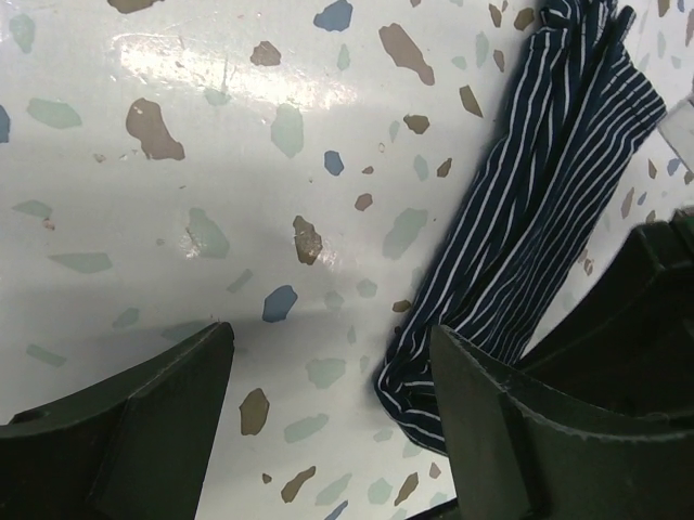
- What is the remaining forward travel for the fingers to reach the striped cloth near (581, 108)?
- 103 mm
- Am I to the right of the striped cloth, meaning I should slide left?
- No
